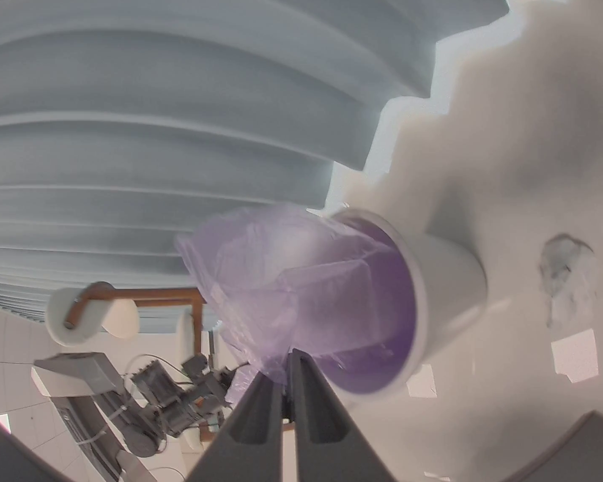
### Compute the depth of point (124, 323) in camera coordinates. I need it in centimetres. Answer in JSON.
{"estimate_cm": 62.1}

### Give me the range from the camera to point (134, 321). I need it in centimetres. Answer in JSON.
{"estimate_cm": 64.2}

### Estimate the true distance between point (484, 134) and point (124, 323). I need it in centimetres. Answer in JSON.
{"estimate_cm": 110.7}

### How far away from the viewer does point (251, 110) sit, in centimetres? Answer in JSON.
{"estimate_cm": 34.3}

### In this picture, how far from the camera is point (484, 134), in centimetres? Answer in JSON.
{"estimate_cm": 28.3}

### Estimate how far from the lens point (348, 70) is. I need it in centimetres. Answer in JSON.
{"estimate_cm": 35.9}

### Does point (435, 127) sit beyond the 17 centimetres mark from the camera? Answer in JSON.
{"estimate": true}

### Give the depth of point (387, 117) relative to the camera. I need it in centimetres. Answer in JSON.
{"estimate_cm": 46.1}

